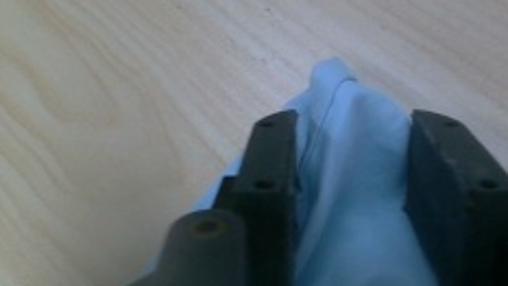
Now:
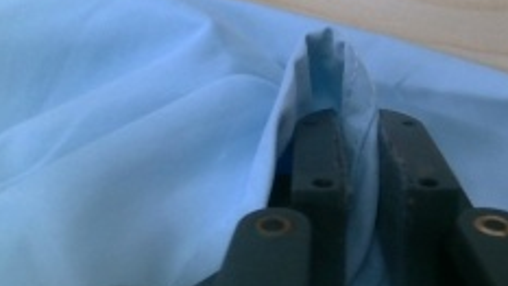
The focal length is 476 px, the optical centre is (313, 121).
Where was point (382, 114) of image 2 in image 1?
moved
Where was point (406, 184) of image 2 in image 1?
on the gripper
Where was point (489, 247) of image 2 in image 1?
on the gripper
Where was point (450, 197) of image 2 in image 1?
on the gripper
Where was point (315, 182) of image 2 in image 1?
on the gripper
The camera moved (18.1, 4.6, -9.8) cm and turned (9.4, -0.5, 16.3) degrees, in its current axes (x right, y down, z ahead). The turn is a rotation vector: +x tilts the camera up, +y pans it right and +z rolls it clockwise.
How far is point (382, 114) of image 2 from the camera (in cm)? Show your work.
In image 1: it moved, so can't triangulate
Depth ≈ 10.4 cm
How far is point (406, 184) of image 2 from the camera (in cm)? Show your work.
In image 1: it moves with the camera, so can't triangulate
Depth ≈ 7.6 cm
